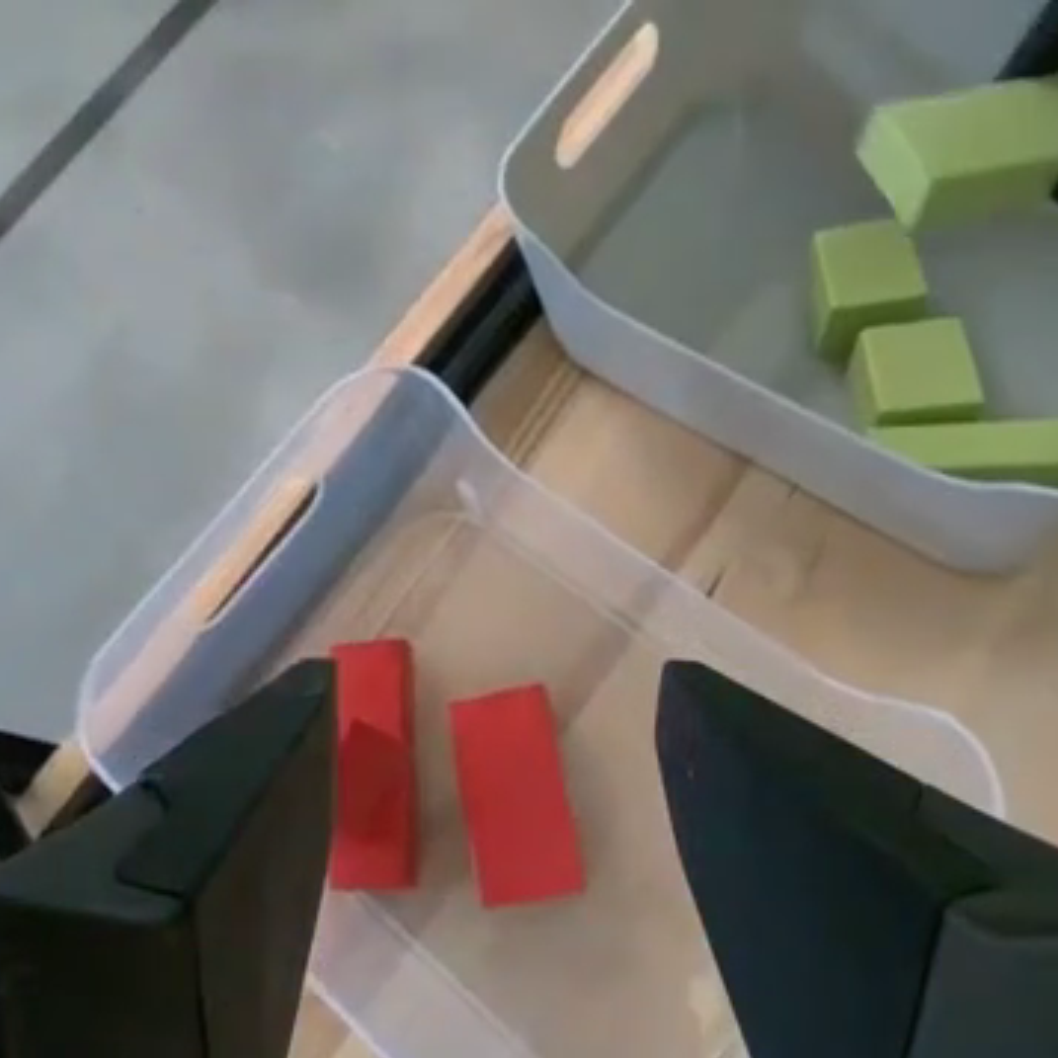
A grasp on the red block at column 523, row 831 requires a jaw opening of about 3.0 cm.
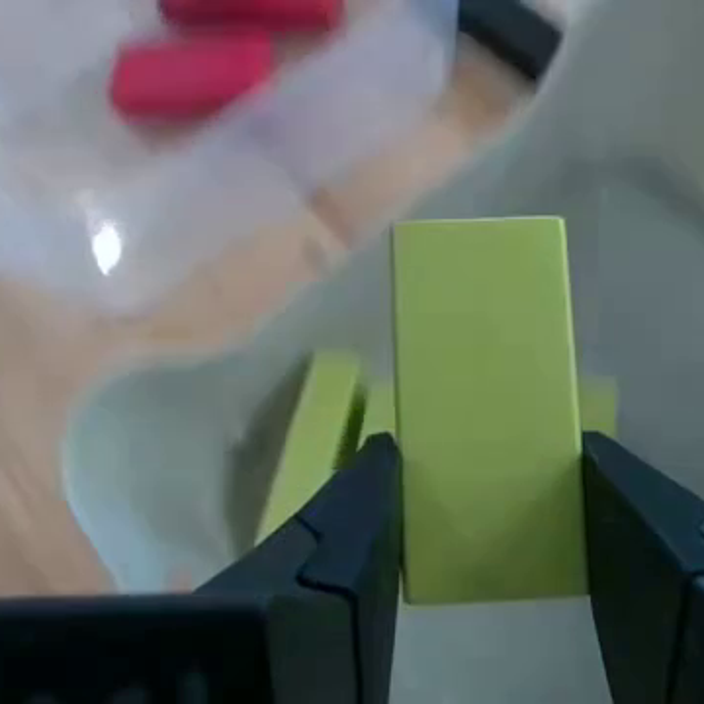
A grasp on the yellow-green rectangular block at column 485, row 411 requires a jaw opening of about 2.9 cm.
